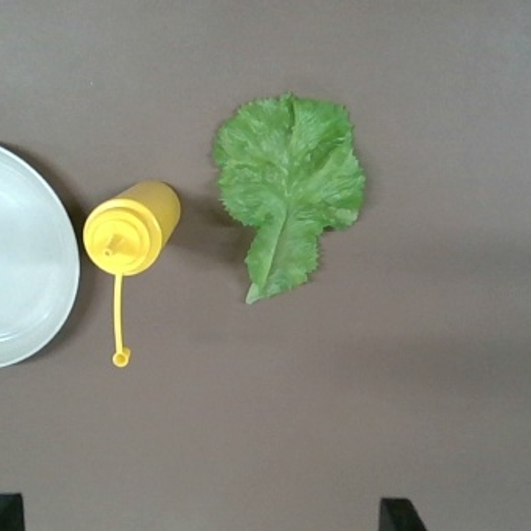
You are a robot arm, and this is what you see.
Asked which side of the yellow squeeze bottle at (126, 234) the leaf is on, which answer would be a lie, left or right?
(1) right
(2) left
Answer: (2) left
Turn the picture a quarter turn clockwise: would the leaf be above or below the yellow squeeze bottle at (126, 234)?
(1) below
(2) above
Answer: (1) below
